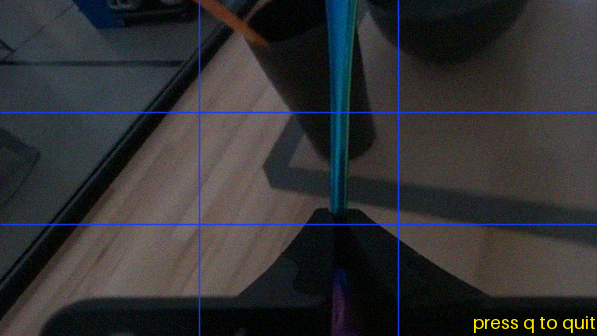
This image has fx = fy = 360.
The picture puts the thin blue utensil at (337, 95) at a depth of 9.9 cm.
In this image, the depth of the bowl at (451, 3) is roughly 38.4 cm.
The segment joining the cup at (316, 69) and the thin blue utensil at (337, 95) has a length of 14.4 cm.
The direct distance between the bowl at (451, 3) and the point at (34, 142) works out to 300.2 cm.
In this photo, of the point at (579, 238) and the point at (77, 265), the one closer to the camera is the point at (579, 238).
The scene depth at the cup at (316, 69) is 23.6 cm.
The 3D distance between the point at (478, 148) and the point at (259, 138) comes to 21.1 cm.
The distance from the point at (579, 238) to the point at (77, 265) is 42.5 cm.
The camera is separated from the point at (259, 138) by 38.2 cm.
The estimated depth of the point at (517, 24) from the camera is 35.5 cm.
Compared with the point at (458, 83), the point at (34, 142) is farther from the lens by 225.3 cm.
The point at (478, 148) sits 28.4 cm from the camera.
